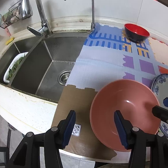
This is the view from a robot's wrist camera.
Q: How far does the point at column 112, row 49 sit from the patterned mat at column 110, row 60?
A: The distance separating the patterned mat at column 110, row 60 and the point at column 112, row 49 is roughly 6.9 cm.
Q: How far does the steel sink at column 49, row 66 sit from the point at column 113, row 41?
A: The distance separating the point at column 113, row 41 and the steel sink at column 49, row 66 is roughly 43.6 cm.
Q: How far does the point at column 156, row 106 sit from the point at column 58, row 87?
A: The distance separating the point at column 58, row 87 and the point at column 156, row 106 is roughly 46.7 cm.
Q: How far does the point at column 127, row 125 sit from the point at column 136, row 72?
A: The distance separating the point at column 136, row 72 and the point at column 127, row 125 is roughly 22.1 cm.
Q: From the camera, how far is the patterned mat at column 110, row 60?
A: In this image, the depth of the patterned mat at column 110, row 60 is roughly 27.4 cm.
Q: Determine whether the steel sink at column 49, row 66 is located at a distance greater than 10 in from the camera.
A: Yes
